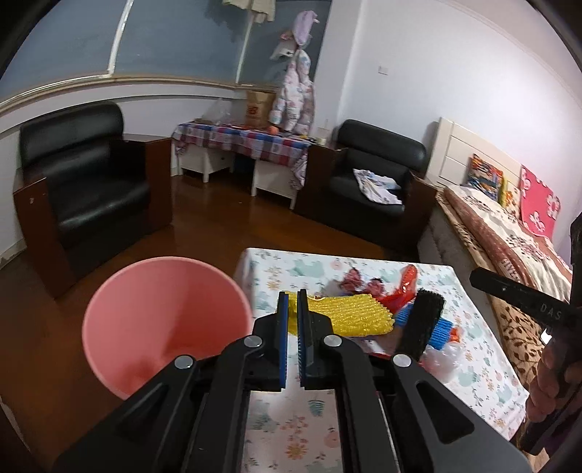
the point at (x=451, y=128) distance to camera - 138 centimetres
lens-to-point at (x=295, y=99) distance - 156 centimetres
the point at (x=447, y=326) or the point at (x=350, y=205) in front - The point at (x=447, y=326)
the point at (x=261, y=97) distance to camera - 162 centimetres
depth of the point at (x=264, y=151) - 155 centimetres
